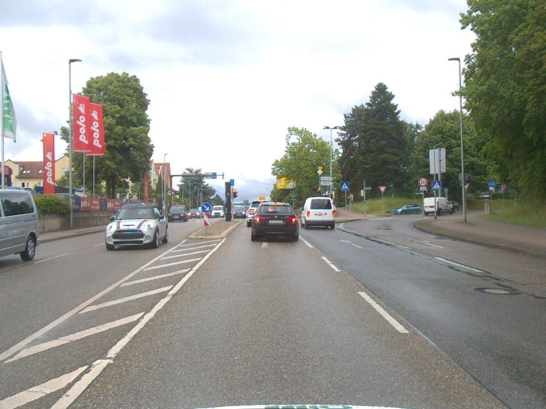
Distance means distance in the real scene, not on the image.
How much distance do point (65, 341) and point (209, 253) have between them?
33.2 feet

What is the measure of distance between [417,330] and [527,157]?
3712 cm

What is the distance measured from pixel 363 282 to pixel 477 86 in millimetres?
24050

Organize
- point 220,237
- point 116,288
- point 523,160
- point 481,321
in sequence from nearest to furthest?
point 481,321 → point 116,288 → point 220,237 → point 523,160

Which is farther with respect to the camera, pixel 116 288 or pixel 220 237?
pixel 220 237

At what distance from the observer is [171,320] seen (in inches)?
281

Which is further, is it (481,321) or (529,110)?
(529,110)

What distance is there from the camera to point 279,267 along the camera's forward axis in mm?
12897

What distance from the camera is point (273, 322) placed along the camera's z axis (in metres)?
7.16

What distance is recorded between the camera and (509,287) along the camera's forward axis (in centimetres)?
1001

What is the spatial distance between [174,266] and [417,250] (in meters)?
8.20

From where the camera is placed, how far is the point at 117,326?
6.86m

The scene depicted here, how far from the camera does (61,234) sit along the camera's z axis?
30.3 meters

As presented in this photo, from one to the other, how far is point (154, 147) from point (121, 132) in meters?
4.58

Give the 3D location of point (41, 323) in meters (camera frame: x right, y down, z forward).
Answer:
(-3.01, 1.48, 7.22)

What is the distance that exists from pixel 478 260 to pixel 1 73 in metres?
24.9

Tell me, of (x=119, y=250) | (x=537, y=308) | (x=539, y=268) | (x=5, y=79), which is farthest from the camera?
(x=5, y=79)

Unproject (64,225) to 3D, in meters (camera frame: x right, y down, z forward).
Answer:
(-12.87, 1.21, 34.17)

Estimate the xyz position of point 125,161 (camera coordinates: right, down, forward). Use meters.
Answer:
(-18.12, -5.10, 67.80)

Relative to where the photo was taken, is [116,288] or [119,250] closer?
[116,288]

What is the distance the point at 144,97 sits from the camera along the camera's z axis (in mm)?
72669

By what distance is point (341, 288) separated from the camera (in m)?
9.78

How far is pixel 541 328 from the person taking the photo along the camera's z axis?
6.63 metres
